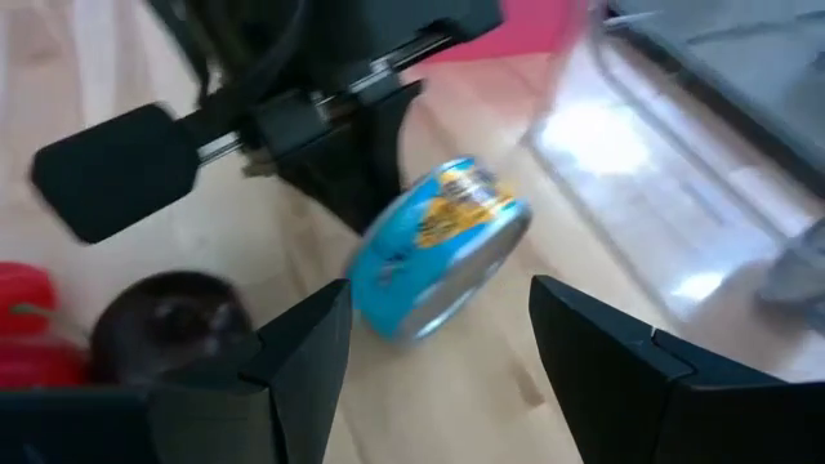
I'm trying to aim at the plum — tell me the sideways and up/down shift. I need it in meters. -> That's 0.095 m left and 0.028 m down.
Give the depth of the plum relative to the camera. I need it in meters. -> It's 0.150 m away.
